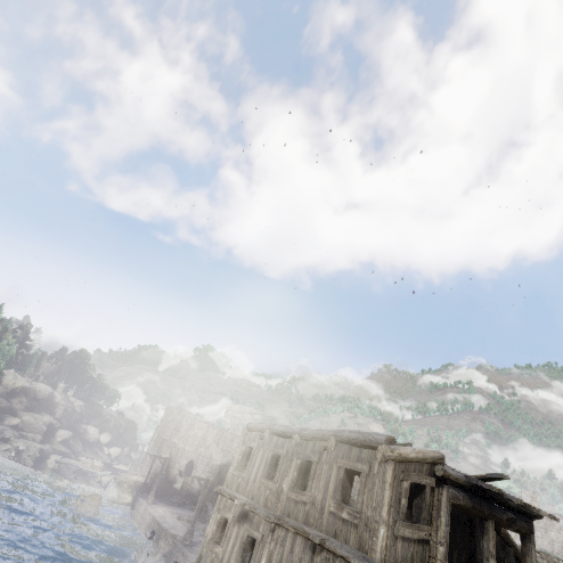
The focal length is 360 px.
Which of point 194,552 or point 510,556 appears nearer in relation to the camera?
point 510,556

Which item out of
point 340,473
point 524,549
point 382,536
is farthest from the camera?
point 524,549

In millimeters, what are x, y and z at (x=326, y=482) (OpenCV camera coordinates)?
(1414, 6309, 11461)

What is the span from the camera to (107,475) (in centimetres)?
6160

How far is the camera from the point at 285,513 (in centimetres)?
1235

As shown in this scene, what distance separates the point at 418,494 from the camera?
10526 millimetres

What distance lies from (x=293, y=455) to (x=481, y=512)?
613 centimetres

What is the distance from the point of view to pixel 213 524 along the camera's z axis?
1547cm

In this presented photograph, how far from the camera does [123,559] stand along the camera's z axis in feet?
92.6

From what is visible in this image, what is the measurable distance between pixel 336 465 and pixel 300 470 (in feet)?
6.39

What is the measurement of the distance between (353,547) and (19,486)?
46973 mm

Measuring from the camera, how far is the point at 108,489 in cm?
5301

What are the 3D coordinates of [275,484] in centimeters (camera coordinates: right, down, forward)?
(-22, 746, 1343)

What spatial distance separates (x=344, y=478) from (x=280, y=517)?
3023mm

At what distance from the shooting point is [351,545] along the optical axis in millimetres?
9693

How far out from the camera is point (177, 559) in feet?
90.6

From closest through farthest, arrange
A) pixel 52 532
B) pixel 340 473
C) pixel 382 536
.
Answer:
pixel 382 536 < pixel 340 473 < pixel 52 532

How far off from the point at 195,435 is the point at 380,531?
7195cm

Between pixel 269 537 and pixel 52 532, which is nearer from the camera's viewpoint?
pixel 269 537

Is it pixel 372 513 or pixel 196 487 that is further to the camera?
pixel 196 487

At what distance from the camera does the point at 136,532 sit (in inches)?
1399

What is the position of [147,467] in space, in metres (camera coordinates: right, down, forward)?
(-23.26, 32.64, 64.26)

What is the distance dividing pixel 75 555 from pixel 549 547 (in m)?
44.5
